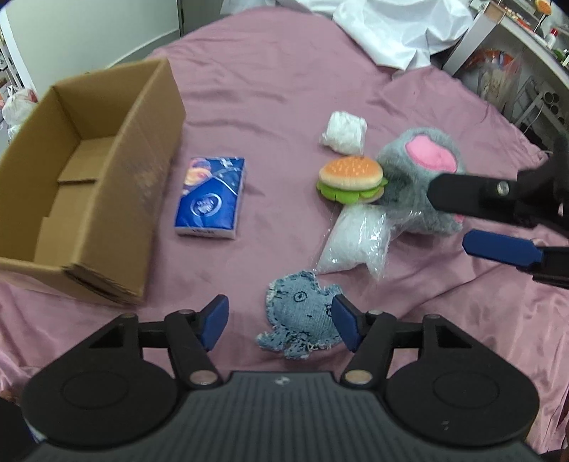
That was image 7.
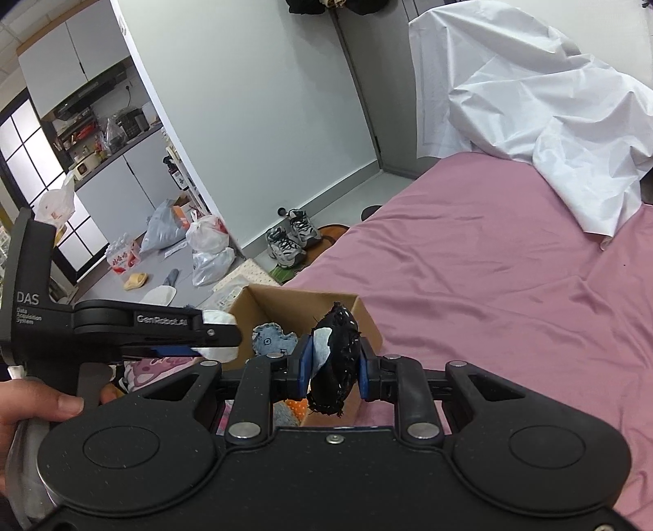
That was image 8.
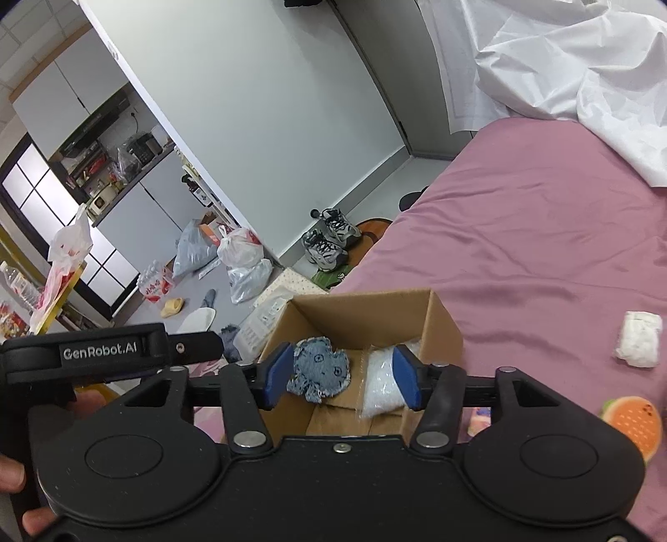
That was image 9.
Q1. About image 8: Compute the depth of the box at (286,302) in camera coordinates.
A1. ~340 mm.

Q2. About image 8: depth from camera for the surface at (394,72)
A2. ~1148 mm.

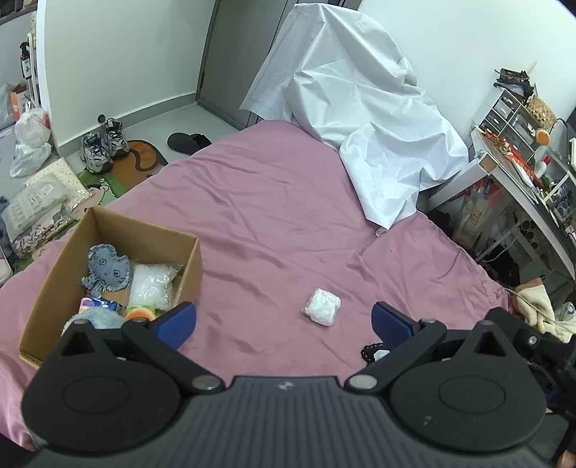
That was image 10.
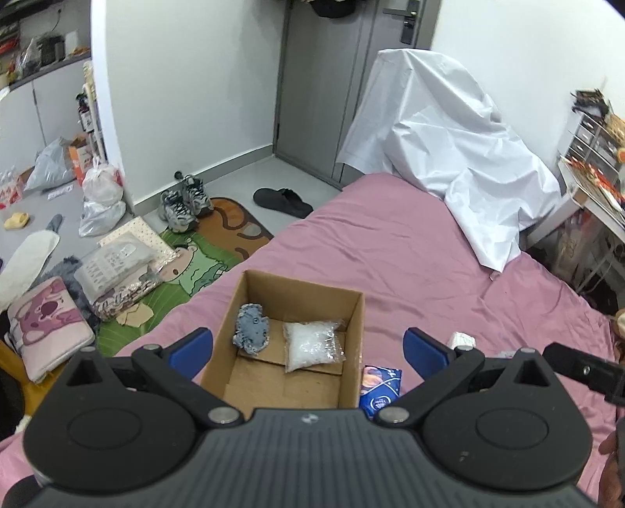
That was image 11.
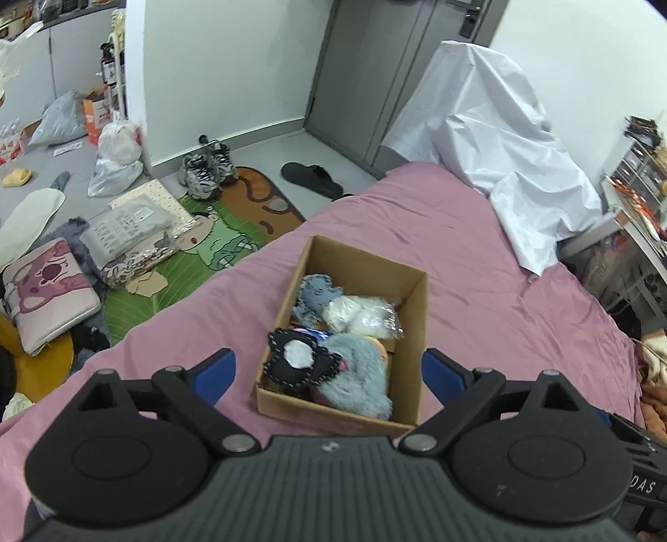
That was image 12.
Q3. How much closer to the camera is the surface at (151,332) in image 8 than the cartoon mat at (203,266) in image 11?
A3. 884 mm.

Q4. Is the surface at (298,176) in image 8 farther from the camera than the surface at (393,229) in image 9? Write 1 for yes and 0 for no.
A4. 1

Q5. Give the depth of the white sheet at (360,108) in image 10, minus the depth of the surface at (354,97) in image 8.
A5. -727 mm.

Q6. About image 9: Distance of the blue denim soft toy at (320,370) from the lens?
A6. ~297 mm.

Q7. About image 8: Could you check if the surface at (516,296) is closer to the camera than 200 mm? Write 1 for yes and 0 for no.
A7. 0

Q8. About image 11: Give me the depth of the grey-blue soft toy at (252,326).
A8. ~354 mm.

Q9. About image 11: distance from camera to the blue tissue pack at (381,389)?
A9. ~333 mm.

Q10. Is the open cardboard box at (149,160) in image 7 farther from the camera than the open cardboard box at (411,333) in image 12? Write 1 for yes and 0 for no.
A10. 0

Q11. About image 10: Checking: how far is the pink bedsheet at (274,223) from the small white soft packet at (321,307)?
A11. ~167 mm.

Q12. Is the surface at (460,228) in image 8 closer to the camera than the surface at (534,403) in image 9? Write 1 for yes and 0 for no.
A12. 0

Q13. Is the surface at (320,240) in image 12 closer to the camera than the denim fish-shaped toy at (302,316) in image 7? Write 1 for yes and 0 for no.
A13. 0

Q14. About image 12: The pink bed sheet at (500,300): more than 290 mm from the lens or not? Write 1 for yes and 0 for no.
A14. 1

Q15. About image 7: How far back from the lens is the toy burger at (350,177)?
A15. ~202 mm.

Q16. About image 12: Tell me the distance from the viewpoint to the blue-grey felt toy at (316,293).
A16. ~384 mm.

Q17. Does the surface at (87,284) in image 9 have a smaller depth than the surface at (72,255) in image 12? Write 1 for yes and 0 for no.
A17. 0

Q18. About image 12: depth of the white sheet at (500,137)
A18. ~748 mm.

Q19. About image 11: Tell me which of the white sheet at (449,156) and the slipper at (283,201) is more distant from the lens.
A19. The slipper.

